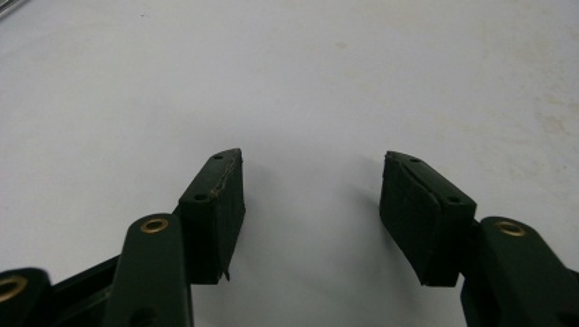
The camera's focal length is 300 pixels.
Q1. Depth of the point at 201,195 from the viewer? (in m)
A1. 0.068

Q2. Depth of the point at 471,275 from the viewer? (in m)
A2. 0.063

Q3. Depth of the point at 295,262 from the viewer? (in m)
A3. 0.100

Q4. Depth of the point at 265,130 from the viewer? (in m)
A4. 0.127

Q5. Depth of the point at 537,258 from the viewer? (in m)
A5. 0.053

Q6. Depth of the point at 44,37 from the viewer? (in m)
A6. 0.153

